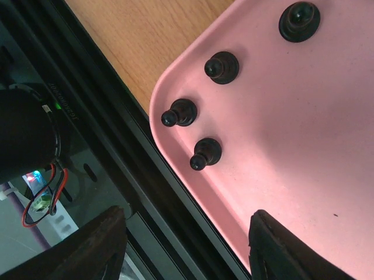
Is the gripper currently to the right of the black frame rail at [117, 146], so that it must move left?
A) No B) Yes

B)

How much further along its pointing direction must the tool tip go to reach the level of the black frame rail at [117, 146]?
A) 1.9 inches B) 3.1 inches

B)

